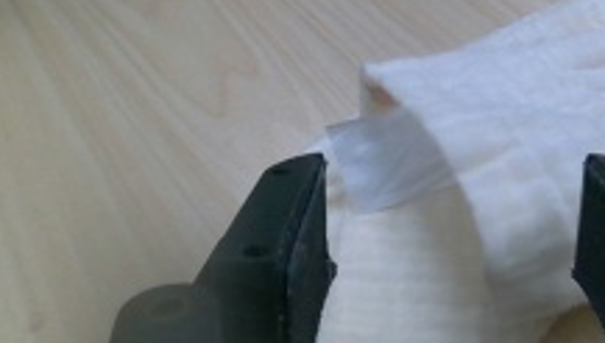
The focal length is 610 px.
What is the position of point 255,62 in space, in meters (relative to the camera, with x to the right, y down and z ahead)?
(-0.018, -0.045, 0.254)

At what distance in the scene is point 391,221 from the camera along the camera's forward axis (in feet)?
0.584

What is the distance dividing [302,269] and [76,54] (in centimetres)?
23.7

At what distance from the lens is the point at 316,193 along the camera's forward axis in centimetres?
9.3

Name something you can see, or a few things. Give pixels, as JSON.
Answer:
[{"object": "white tag", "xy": [374, 163]}]

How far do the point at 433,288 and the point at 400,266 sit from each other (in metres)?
0.012

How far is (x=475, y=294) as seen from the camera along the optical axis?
15.8 cm

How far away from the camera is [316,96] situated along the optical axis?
0.767 ft

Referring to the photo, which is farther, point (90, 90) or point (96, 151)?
point (90, 90)

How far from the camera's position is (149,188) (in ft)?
0.749

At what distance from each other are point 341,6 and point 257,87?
0.054 meters

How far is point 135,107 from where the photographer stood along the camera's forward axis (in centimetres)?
25.6

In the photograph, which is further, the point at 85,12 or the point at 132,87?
the point at 85,12

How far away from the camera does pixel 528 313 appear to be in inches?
5.85

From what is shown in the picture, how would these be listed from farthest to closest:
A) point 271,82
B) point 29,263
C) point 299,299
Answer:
point 271,82 → point 29,263 → point 299,299

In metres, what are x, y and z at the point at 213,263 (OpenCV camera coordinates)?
(-0.010, 0.011, 0.075)

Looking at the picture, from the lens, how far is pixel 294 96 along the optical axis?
237 millimetres

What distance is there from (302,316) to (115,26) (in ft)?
0.795
